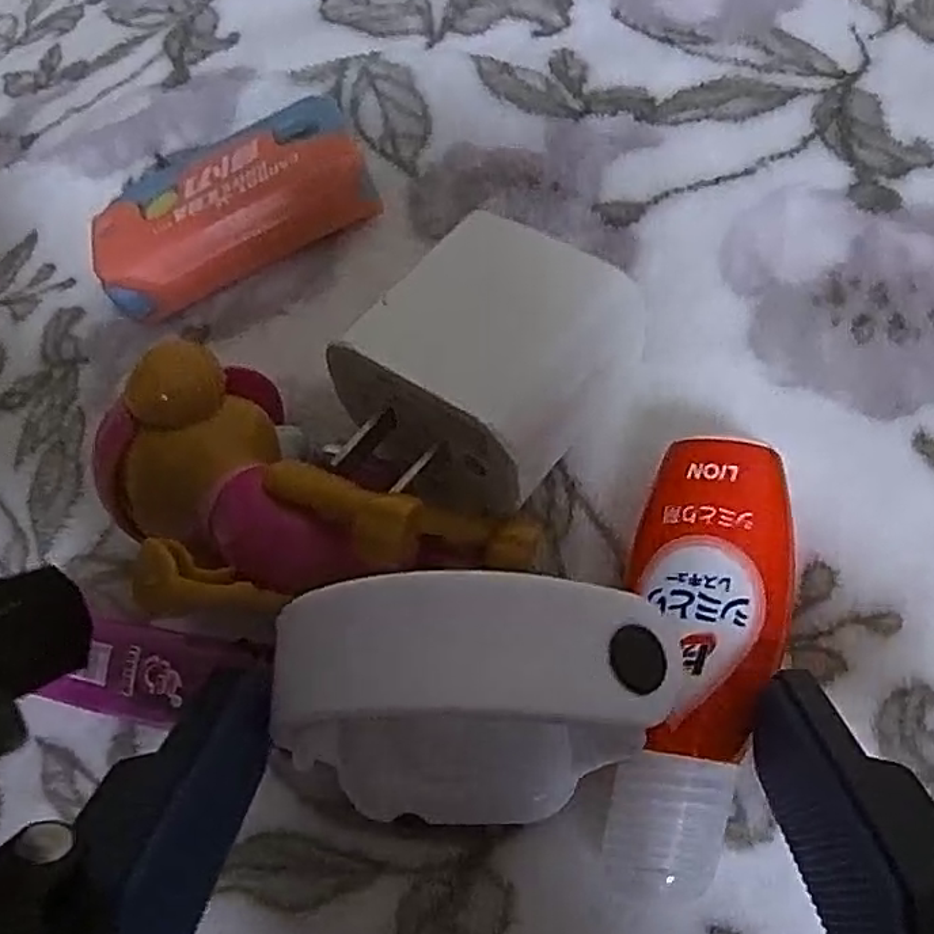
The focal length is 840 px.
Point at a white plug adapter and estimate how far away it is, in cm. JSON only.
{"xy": [488, 345], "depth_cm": 13.8}
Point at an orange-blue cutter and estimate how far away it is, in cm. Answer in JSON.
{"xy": [232, 208], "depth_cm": 17.8}
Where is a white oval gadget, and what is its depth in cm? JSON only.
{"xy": [467, 688], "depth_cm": 9.4}
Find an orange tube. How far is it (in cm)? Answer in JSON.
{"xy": [698, 611], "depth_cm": 12.2}
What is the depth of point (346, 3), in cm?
23.3
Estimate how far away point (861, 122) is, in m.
0.179
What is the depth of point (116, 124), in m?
0.222
